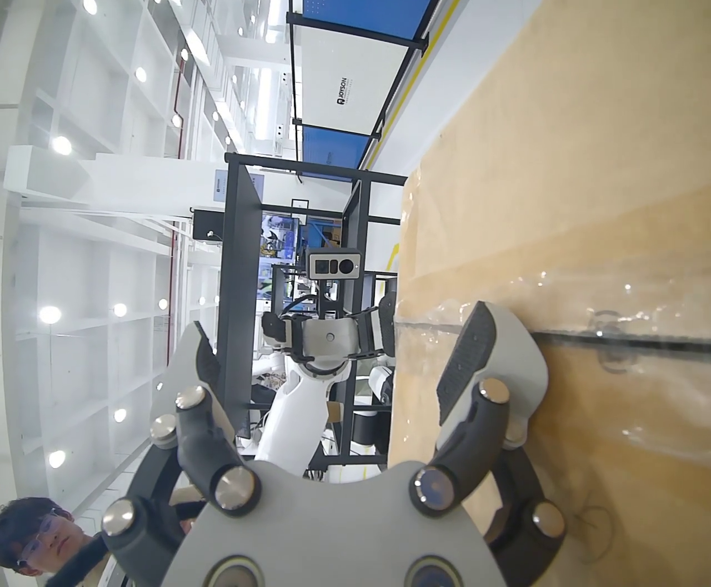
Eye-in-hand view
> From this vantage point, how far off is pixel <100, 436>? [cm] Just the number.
349.6
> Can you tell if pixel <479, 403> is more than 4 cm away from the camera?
yes
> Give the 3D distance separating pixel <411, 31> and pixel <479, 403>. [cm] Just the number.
243.0
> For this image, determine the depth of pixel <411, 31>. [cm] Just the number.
167.8
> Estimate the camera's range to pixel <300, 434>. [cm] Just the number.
38.8
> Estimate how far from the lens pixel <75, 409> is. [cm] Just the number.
313.0
